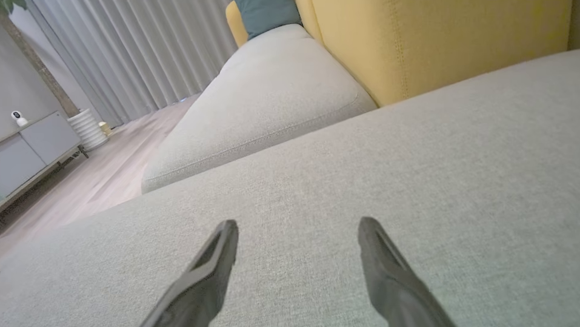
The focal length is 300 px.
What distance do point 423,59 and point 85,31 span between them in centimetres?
405.4

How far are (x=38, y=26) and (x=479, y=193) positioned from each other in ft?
14.99

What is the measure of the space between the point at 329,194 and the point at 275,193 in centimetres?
6.0

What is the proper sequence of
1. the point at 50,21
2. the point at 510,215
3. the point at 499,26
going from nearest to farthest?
the point at 510,215 → the point at 499,26 → the point at 50,21

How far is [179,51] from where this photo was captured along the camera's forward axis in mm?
3566

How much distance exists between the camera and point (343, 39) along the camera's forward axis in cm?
86.0

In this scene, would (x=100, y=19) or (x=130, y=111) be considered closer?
(x=100, y=19)

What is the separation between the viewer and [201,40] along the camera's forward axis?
353.1cm

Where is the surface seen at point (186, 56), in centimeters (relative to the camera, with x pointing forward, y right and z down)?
(359.2, -117.2, -121.0)

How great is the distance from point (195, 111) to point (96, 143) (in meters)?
2.83

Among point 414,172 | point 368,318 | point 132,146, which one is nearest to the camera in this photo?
point 368,318

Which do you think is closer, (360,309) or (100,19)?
(360,309)

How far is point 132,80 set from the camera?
3677 mm

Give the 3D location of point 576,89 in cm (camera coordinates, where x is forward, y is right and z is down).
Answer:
(28.0, 27.1, -7.1)

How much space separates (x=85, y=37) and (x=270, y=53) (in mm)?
3202

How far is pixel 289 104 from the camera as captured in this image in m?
0.66

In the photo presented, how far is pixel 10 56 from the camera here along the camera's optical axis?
114.31 inches

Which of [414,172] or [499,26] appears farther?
[499,26]

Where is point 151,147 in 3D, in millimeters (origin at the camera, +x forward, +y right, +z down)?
(2310, -1049, -116)

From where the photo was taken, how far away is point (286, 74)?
857 millimetres

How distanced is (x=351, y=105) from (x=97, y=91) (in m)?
4.02

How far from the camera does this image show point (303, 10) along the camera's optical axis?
2.04 meters

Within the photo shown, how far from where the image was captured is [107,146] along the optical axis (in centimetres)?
306.3
